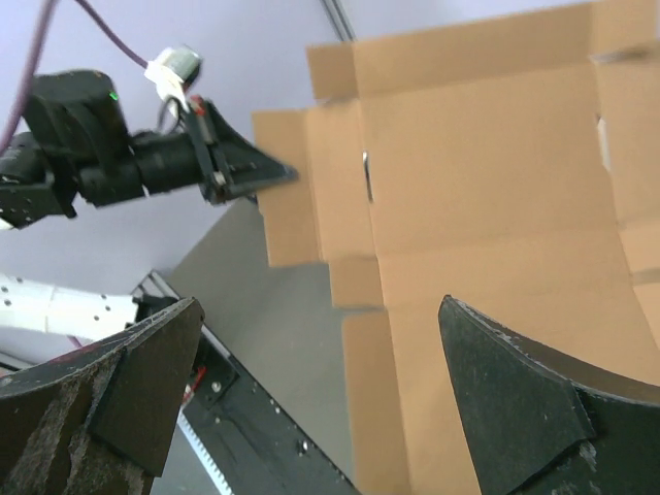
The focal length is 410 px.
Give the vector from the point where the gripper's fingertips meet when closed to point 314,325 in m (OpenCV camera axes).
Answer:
(-0.020, 0.092, 0.464)

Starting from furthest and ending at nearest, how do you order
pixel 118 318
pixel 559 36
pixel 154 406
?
1. pixel 118 318
2. pixel 559 36
3. pixel 154 406

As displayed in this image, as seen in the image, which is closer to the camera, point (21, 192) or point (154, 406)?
point (154, 406)

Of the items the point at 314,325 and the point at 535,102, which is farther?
the point at 314,325

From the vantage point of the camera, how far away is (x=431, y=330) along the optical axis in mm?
413

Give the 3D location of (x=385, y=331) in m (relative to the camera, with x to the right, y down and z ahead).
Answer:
(0.057, 0.083, 0.415)

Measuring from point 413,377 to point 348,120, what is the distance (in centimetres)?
28.3

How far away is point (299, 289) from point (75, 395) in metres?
0.596

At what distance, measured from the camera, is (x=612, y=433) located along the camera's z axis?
6.1 centimetres

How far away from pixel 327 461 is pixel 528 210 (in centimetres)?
37.1

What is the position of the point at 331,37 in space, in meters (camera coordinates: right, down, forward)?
(0.004, -0.513, 0.966)

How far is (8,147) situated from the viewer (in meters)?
0.374

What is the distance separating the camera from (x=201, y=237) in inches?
36.69

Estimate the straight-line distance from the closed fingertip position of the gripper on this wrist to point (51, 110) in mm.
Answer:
302

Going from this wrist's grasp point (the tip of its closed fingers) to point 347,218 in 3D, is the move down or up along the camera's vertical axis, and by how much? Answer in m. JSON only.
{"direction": "up", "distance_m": 0.056}

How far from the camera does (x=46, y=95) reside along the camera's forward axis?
310mm

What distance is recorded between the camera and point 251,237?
808 mm

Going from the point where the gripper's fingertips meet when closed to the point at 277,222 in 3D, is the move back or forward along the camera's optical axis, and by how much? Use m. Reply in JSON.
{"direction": "forward", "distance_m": 0.286}

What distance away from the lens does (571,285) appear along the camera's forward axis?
41.5cm

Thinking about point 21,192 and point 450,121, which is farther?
point 450,121

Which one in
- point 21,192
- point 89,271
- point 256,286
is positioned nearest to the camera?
point 21,192

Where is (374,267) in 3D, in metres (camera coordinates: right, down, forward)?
(0.048, 0.018, 0.435)

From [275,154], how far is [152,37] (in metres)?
0.487

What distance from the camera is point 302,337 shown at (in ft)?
2.001

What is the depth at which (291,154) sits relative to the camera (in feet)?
1.477

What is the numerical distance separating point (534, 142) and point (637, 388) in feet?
1.302

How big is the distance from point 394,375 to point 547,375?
33.5cm
